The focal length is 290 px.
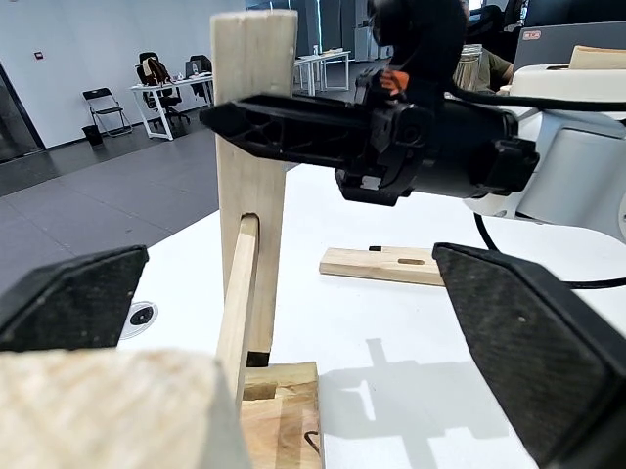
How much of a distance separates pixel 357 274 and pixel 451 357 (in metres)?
0.155

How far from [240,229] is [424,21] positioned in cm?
12.6

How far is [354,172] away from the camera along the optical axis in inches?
5.56

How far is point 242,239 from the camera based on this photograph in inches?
5.98

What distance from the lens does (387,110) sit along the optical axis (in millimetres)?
131

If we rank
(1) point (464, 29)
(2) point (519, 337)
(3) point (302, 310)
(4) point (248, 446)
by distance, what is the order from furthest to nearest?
(3) point (302, 310) → (4) point (248, 446) → (1) point (464, 29) → (2) point (519, 337)

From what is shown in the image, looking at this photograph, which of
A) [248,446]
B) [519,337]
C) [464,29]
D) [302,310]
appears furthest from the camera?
[302,310]

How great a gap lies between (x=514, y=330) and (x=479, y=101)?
0.133m

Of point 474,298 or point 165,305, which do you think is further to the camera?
point 165,305

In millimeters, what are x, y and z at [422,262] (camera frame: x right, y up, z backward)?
(152, -22, -399)

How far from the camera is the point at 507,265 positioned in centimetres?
6.6

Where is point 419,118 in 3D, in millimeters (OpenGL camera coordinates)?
(46, 53, -124)

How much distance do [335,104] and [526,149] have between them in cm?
8.9

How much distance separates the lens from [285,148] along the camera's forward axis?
135 mm

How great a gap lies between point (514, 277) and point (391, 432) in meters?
0.227

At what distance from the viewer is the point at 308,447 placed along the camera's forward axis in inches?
8.89

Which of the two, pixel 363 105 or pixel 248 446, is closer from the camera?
pixel 363 105

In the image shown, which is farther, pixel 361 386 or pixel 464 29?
pixel 361 386

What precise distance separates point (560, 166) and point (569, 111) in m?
0.025

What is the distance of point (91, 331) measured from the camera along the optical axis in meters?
0.070

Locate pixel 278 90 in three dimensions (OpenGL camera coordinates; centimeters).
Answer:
(-1.4, 7.0, -13.3)

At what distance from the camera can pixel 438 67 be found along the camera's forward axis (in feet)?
0.427

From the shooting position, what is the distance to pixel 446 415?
246mm
